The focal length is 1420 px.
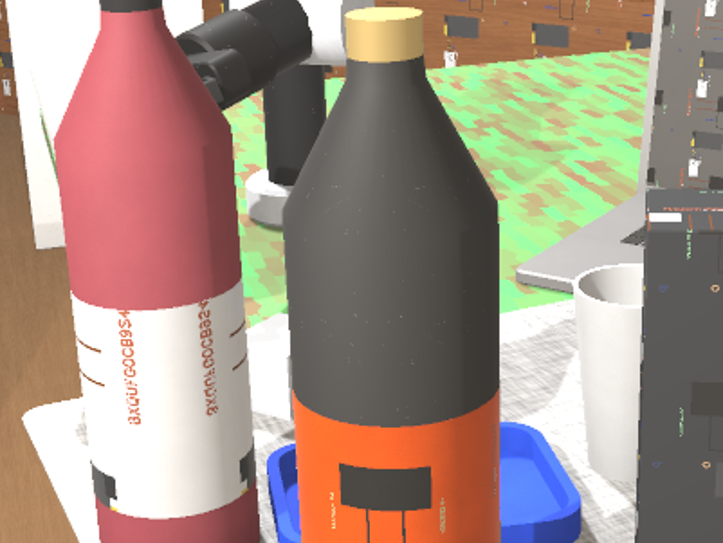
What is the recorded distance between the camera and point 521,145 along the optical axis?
1549 millimetres

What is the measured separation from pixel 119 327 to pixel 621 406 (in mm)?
294

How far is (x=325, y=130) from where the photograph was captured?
0.56m

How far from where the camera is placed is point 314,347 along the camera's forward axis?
568 mm

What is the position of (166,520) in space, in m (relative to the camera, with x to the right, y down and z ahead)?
(-0.100, 0.128, 0.734)

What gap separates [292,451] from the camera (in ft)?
2.78

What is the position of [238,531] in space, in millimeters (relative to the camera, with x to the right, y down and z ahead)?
(-65, 138, 757)

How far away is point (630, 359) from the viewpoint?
79.9 cm

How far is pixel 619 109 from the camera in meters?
1.68

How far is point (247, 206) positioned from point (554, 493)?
0.60 metres

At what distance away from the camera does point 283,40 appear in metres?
1.09

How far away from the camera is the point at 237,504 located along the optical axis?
75.1 cm

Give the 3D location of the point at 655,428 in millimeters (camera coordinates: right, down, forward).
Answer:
(129, 69, 625)

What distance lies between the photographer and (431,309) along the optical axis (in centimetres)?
55.0
